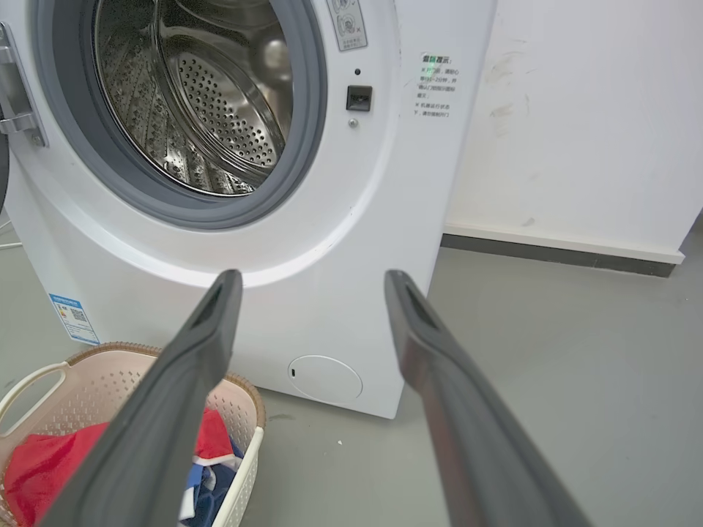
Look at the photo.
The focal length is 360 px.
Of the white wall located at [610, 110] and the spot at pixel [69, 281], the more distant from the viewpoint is the white wall located at [610, 110].
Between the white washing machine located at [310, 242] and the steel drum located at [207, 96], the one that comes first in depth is the white washing machine.
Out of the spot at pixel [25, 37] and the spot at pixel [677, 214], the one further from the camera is the spot at pixel [677, 214].
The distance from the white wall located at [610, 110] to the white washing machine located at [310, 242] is 771mm.
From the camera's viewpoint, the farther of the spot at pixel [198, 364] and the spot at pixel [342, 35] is the spot at pixel [342, 35].
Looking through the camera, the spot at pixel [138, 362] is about 488mm away.
